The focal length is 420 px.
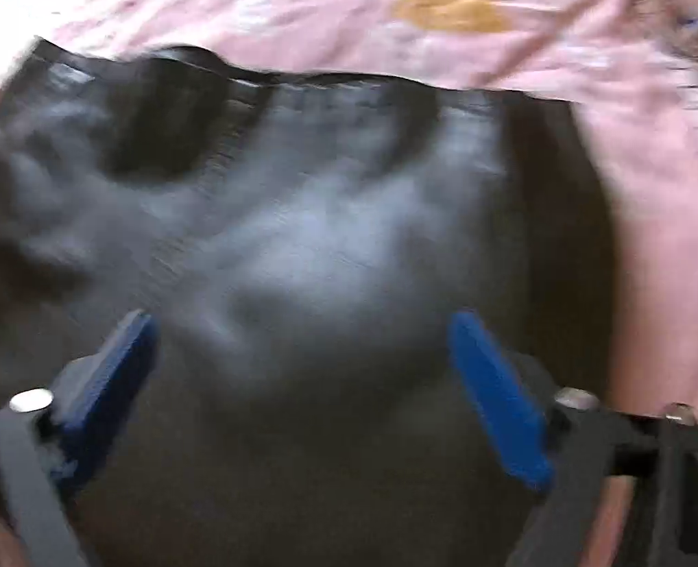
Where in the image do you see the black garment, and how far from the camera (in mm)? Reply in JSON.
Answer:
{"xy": [249, 221], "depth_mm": 221}

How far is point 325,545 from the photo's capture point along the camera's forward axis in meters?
0.146

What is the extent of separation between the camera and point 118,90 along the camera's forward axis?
27.6 cm

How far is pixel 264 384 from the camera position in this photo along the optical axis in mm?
179

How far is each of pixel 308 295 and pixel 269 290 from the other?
0.019 meters

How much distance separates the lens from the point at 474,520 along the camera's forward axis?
5.80 inches

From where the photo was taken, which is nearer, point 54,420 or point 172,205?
point 54,420

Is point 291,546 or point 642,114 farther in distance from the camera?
point 642,114

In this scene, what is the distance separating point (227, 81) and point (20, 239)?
0.616 feet

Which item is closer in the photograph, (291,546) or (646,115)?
(291,546)

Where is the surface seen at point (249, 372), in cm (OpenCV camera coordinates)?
(-4.3, 4.0, 18.1)

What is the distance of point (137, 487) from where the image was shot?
15.9cm

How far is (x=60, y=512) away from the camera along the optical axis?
0.042 metres

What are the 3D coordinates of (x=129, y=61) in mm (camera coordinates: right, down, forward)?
(-191, -188, 294)

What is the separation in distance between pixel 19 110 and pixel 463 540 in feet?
1.497

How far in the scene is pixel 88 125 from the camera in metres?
0.263

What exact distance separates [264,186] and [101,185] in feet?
0.379

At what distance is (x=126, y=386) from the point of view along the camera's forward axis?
0.083 metres
